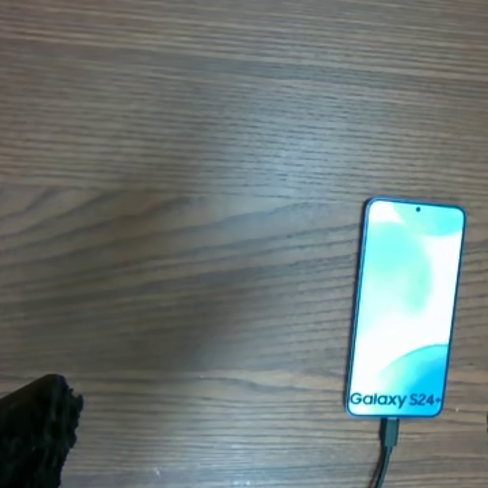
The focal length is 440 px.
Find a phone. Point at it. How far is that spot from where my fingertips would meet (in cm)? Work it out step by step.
Where the fingertips would meet: pixel (284, 400), depth ≈ 9.5 cm
Phone: pixel (412, 229), depth ≈ 31.1 cm
Forward = object depth - fingertip depth = 31.1 - 9.5 = 21.6 cm
Right of the fingertips ≈ 8.8 cm
Down from the fingertips ≈ -4.4 cm
Distance = sqrt(forward^2 + right^2 + down^2) = sqrt(21.6^2 + 8.8^2 + (-4.4)^2) = 23.7 cm
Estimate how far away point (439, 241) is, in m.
0.315
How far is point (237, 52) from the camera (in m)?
0.291
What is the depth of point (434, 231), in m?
0.314
